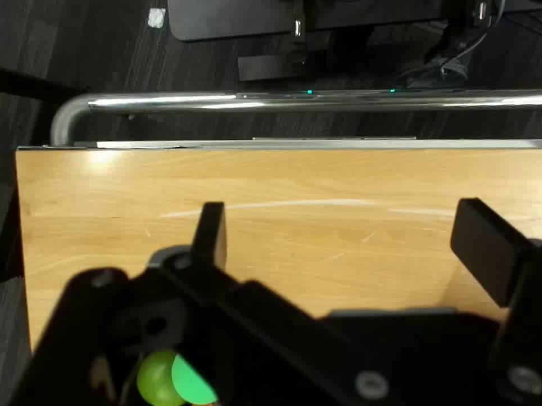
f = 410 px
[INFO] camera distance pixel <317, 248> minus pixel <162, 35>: -86.1 cm
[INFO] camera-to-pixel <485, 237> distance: 13.3 cm
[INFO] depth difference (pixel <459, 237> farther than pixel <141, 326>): 5.2 cm
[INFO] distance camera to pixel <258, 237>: 45.4 cm
